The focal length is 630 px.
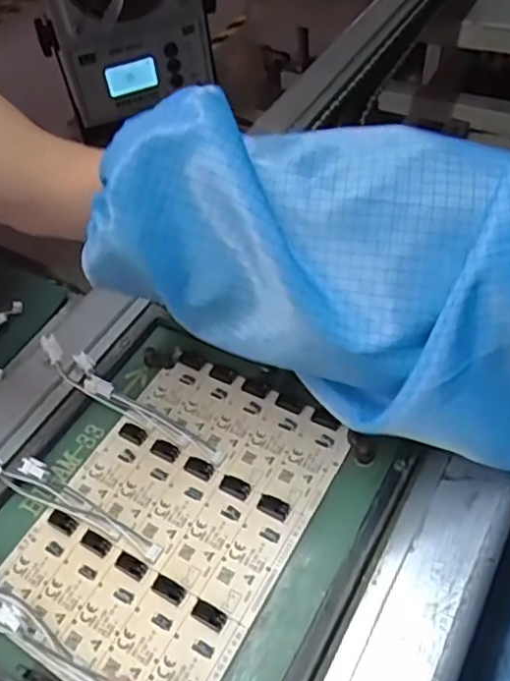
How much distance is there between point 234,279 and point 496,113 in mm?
842

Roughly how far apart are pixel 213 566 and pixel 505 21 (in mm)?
775

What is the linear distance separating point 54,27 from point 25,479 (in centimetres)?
44.3

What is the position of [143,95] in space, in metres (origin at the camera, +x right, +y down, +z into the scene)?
(-0.112, -0.246, 0.627)

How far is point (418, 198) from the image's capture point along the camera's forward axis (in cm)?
26.5

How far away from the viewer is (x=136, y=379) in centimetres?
40.2

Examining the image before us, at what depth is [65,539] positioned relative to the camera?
1.087 ft

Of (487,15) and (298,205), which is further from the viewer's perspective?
(487,15)

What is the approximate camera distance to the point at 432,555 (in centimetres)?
31.5

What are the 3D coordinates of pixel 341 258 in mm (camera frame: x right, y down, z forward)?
(36, -35, 271)

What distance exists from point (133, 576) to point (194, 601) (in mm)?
35

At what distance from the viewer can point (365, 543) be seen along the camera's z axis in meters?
0.321

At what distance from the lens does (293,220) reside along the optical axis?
0.270m

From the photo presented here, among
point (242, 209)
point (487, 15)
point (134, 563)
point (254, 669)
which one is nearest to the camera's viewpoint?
point (242, 209)

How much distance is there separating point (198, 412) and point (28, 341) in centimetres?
13.2

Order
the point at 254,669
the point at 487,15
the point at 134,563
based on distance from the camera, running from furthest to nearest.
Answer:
the point at 487,15 > the point at 134,563 > the point at 254,669

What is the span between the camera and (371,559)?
1.053 ft

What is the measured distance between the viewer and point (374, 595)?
0.309 metres

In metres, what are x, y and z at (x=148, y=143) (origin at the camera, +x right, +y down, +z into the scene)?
(-0.043, -0.079, 0.249)

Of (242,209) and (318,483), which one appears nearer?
(242,209)

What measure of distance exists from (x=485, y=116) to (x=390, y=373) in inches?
32.58

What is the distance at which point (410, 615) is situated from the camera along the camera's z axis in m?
0.298

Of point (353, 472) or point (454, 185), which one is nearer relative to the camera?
point (454, 185)
